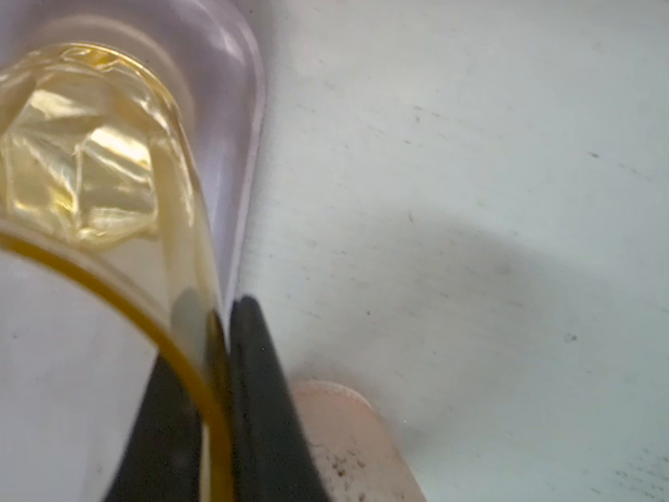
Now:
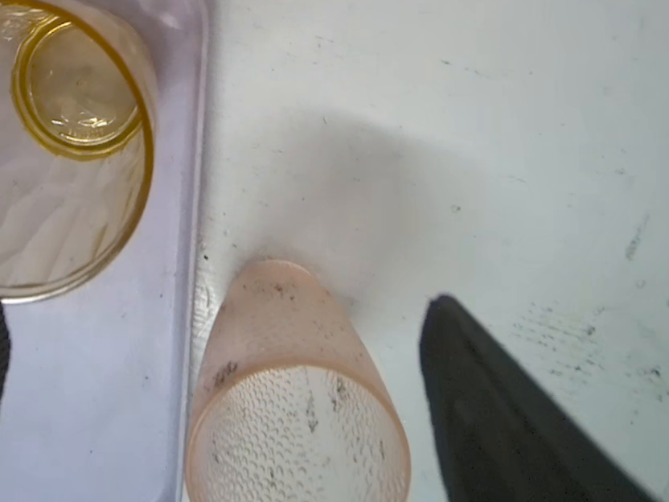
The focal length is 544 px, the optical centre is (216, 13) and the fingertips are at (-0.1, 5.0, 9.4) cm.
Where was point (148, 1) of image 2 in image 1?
[176, 38]
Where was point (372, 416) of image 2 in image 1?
out of view
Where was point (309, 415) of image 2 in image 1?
out of view
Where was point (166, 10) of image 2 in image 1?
[202, 52]
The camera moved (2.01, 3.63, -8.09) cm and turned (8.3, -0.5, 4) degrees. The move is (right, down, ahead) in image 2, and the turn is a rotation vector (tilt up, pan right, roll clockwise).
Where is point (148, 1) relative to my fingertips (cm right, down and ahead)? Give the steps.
Match in image 1: (176, 38)
Lens distortion: small
Corrected for the turn = (176, 38) rotated by (-8.3, 0.5, -4) degrees = (185, 121)
Shift in y = 121 - 1 = 120 px
Pixels from centre = 121 - 13 = 108 px
Depth = (focal length · move down - pixels from centre · move ahead) / shift = (544 · 3.63 - 108 · (-8.09)) / 120 = (1974.72 - (-873.72)) / 120 = 2848.44 / 120 = 23.7 cm
Right of the camera = (x - centre x) · depth / focal length = (148 - 216) · 23.7 / 544 = -3.0 cm
Down from the camera = (y - centre y) · depth / focal length = (1 - 13) · 23.7 / 544 = -0.5 cm
From the fingertips = (right, down, depth) - fingertips = (-3.0, -0.5, 23.7) - (-0.1, 5.0, 9.4) = (-2.9, -5.5, 14.3) cm
Would the fingertips close on that exact spot? no
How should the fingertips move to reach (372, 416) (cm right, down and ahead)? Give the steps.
Match in image 1: out of view, so can't triangulate
Estimated depth ≈ 17.3 cm
Right of the camera ≈ 5.0 cm
Down from the camera ≈ 12.1 cm
From the fingertips = (right, down, depth) - fingertips = (5.0, 12.1, 17.3) - (-0.1, 5.0, 9.4) = (5.1, 7.1, 7.9) cm
Would the fingertips close on that exact spot? no
